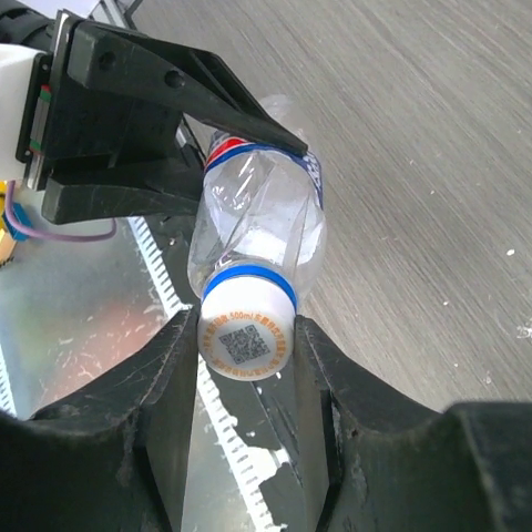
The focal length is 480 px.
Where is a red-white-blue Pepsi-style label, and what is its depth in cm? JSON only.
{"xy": [227, 146], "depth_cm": 23.1}
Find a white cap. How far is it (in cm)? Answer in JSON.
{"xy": [247, 305], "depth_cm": 13.9}
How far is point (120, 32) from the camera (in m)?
0.200
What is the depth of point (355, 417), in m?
0.068
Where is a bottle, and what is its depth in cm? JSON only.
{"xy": [257, 244], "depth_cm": 18.2}
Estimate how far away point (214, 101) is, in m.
0.225
